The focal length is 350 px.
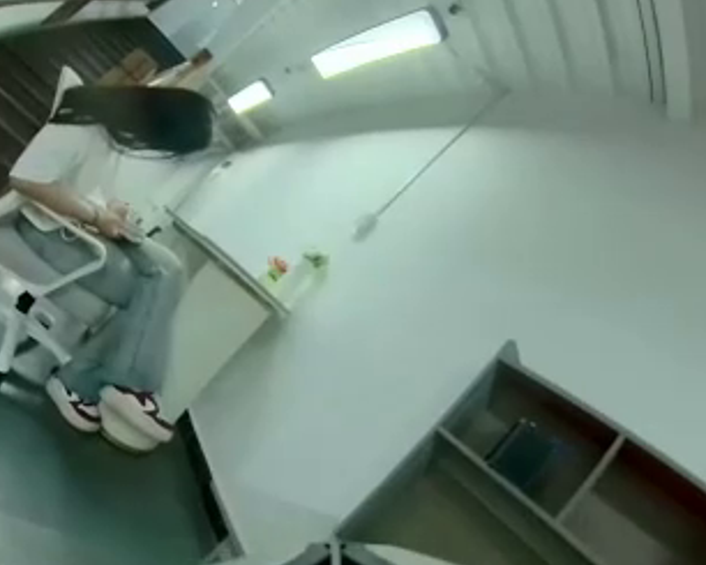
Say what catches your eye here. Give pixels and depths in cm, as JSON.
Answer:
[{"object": "seated person", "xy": [72, 155], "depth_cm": 72.9}]

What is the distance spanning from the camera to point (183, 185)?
458.1cm

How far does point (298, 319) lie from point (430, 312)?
23.40 inches

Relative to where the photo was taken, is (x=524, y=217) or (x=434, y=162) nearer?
(x=524, y=217)

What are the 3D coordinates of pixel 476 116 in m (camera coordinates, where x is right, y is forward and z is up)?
(0.773, 2.185, 1.084)

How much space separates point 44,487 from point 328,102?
3419 millimetres

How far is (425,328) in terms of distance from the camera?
1113 millimetres

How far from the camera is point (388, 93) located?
260.7 cm

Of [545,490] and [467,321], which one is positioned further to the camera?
[467,321]

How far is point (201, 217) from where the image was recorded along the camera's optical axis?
3573 millimetres

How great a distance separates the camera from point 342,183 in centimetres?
233.2

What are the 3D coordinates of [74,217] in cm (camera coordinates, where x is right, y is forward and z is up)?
(-72.9, 80.6, 21.0)

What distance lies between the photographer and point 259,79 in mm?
3646

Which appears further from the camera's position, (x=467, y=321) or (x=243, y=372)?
(x=243, y=372)

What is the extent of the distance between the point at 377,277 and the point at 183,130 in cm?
86.6

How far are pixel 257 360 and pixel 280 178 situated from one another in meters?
2.091

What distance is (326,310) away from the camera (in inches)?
56.54

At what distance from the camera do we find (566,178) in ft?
4.433
